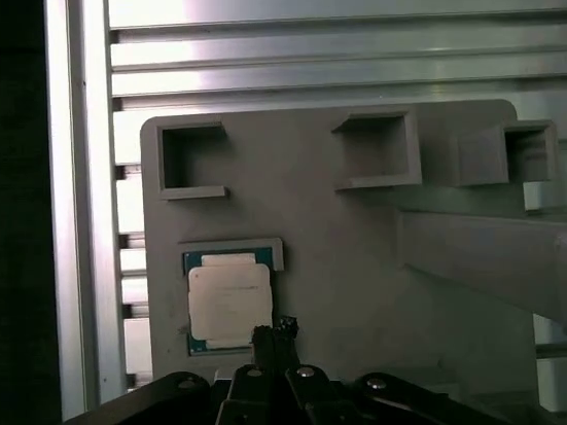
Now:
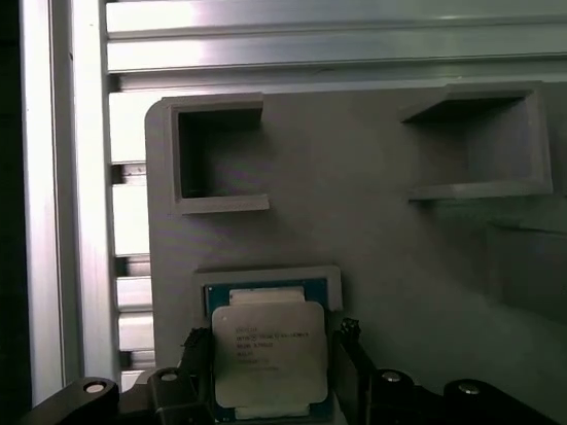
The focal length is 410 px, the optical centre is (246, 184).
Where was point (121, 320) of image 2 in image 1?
[124, 281]
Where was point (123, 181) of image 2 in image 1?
[125, 178]
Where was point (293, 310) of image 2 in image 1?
[247, 270]
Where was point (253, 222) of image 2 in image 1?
[220, 207]
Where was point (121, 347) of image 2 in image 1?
[124, 301]
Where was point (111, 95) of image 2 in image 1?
[115, 113]
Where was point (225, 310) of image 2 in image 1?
[198, 270]
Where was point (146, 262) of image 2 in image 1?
[142, 239]
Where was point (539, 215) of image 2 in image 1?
[434, 200]
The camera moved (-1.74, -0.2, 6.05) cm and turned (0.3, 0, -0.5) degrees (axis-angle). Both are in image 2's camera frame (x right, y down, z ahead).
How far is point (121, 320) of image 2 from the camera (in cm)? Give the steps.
In image 1: (124, 281)
Lens distortion: small
Corrected for the turn = (124, 281) rotated by (-0.3, 0, 0.5) degrees = (123, 282)
Shift in y = 282 − 320 = -38 px
Pixels from centre = 282 − 184 = 98 px
Depth = (focal length × move down − pixels from centre × move ahead) / shift = (410 × (-0.2) − 98 × 6.05) / (-38) = (-82 − 592.9) / (-38) = -674.9 / (-38) = 17.8 cm
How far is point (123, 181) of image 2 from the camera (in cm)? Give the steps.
In image 1: (125, 178)
Lens distortion: small
Corrected for the turn = (125, 178) rotated by (-0.3, 0, 0.5) degrees = (125, 179)
Shift in x = 125 − 123 = 2 px, too small to triangulate
Estimated depth ≈ 17.9 cm
